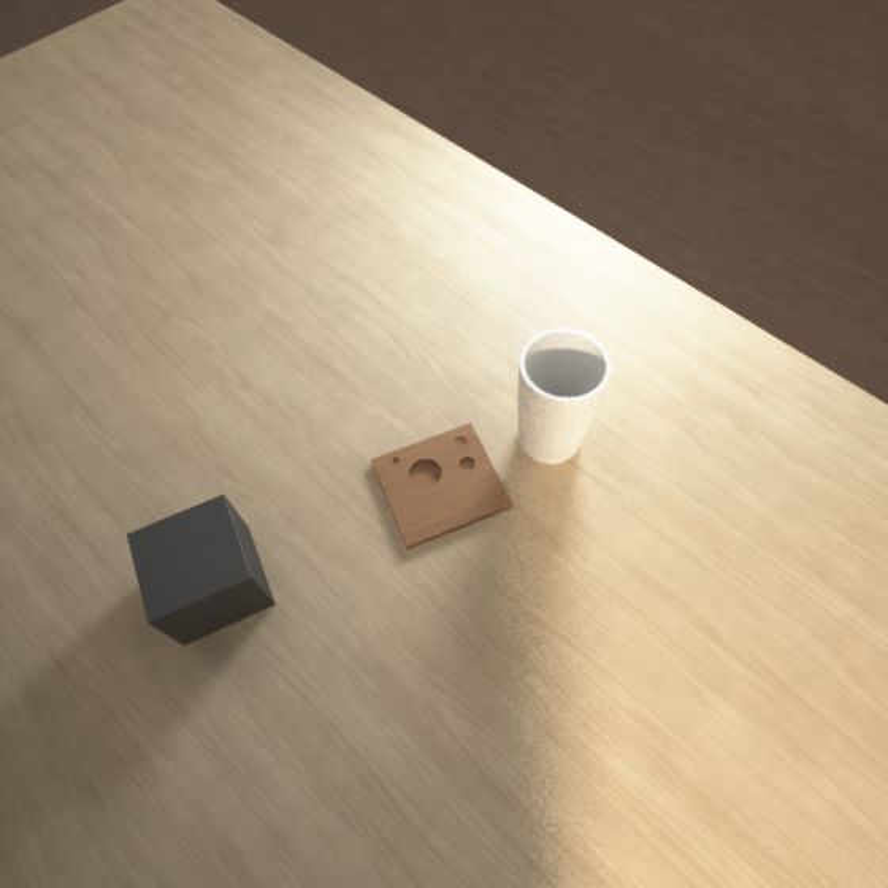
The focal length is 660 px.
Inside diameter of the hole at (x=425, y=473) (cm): 3.9
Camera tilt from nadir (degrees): 30
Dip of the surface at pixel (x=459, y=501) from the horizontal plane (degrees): 0
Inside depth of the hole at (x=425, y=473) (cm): 1.0
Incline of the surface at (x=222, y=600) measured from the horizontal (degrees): 89
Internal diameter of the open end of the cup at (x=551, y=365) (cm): 8.4
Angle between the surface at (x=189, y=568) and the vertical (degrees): 90
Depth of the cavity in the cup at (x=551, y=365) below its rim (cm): 14.8
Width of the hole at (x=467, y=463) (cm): 1.9
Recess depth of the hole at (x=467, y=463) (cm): 0.7
